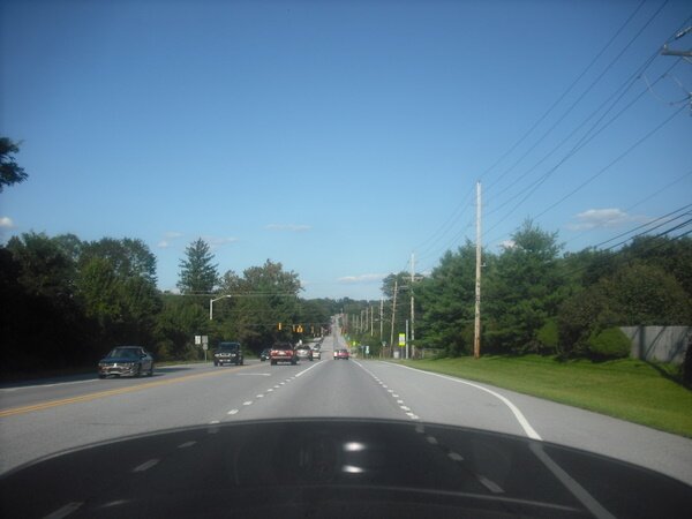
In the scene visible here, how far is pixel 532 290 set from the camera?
57.3m

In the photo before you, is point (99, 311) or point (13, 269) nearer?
point (13, 269)

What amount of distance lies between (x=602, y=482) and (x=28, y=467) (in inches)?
294

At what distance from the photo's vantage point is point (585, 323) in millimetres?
44500

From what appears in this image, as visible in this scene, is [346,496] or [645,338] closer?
[346,496]

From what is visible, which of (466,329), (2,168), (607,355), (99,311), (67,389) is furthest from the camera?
(466,329)

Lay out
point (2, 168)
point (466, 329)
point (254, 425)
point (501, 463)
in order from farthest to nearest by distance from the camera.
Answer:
point (466, 329) > point (2, 168) > point (254, 425) > point (501, 463)

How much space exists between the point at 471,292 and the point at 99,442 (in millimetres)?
65422

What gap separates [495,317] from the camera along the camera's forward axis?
60.8 m

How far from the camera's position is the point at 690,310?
4069 cm

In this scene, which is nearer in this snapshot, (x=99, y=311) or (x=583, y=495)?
(x=583, y=495)

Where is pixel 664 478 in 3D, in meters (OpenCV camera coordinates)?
(4.15, 2.84, 9.52)

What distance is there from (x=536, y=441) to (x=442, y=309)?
203 ft

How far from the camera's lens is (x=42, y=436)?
1270cm

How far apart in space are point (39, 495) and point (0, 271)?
112ft

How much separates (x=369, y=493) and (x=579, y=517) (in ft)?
7.60

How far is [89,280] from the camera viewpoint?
189 ft

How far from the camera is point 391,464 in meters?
10.3

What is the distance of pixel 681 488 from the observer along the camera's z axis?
8.88 meters

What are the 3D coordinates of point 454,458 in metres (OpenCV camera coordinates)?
(1.63, 2.98, 10.95)

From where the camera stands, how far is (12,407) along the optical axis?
1823 centimetres

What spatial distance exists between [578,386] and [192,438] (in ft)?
72.4

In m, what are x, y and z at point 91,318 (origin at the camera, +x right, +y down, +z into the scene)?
(-17.88, 4.18, 51.41)
